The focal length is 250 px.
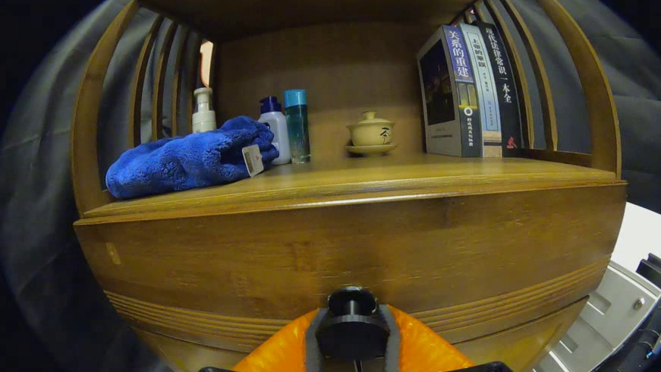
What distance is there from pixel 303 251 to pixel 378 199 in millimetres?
54

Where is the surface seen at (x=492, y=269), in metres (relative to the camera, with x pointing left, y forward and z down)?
(-0.106, 0.129, 0.060)

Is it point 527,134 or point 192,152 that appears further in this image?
point 527,134

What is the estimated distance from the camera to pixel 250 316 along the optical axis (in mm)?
144

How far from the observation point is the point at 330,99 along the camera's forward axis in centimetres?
48.4

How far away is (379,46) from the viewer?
45.5 centimetres

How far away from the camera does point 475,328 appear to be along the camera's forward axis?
133 mm

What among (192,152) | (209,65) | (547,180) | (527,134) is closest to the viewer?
(547,180)

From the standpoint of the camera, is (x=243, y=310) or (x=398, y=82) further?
(x=398, y=82)

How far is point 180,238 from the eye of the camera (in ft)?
0.46

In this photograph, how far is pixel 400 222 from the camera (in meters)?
0.13

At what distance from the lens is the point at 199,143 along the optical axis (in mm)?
188

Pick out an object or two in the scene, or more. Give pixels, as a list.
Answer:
- round black drawer knob (351, 319)

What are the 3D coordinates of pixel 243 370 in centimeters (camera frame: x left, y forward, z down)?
(3.8, 6.8, 8.1)

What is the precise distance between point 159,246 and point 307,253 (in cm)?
11.3

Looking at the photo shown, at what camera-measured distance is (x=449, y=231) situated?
0.13m

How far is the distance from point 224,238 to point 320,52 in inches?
19.44

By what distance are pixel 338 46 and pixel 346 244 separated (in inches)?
19.98
